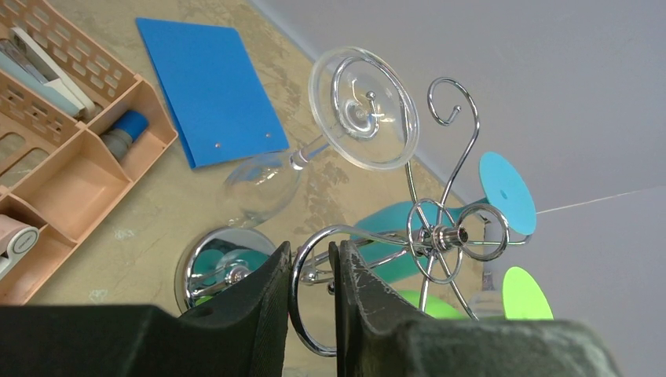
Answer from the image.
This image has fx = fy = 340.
Distance of the blue folder at <208, 86> from the lens, in inches? Just the number.

19.7

Distance of the spot at pixel <620, 149> from the lens, in inches? Just the number.

27.7

Distance of the spot at pixel <243, 82> from the lens, in inches? Just the number.

21.4

Distance of the spot at pixel <390, 128> from the lens, in inches? Just the number.

7.3

